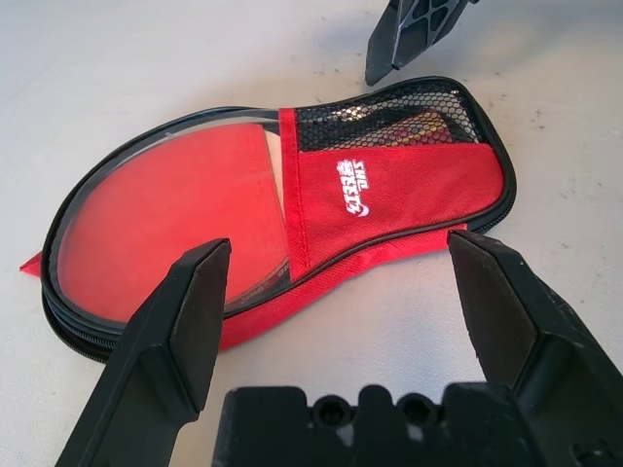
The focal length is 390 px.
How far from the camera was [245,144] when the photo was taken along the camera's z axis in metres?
0.25

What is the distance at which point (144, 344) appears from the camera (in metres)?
0.07

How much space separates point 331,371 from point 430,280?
7.0 centimetres

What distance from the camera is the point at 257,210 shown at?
0.22 meters

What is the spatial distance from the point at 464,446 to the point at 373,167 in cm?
17.8

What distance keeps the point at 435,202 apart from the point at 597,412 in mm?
152

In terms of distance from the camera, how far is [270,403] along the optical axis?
62 millimetres

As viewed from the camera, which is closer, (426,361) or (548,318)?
(548,318)

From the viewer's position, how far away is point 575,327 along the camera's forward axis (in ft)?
0.23

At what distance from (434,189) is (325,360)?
0.352ft

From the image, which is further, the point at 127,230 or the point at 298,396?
the point at 127,230

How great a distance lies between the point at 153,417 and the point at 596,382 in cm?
8.0

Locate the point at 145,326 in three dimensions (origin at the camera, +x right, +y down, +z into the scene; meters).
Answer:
(-0.034, 0.019, 0.078)

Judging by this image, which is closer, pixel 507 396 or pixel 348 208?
pixel 507 396

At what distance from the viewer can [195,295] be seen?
0.299 ft

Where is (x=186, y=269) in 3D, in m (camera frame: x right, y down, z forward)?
(-0.031, 0.008, 0.096)

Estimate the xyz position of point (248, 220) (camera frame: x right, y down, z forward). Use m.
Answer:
(-0.036, -0.009, 0.220)

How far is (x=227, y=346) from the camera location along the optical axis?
194 mm

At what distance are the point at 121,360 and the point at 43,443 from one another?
0.17m

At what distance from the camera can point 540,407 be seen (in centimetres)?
7.6

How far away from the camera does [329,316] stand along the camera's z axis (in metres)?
0.20
